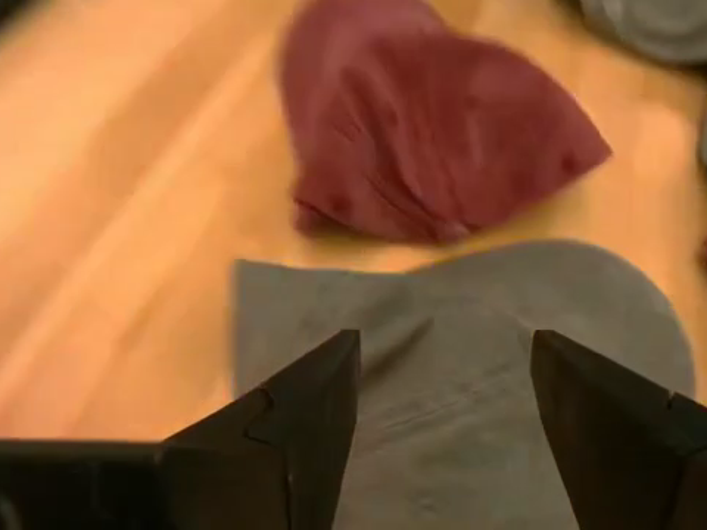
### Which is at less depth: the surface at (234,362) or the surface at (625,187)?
the surface at (234,362)

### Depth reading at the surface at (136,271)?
about 0.256 metres

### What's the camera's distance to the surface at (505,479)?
about 0.213 metres

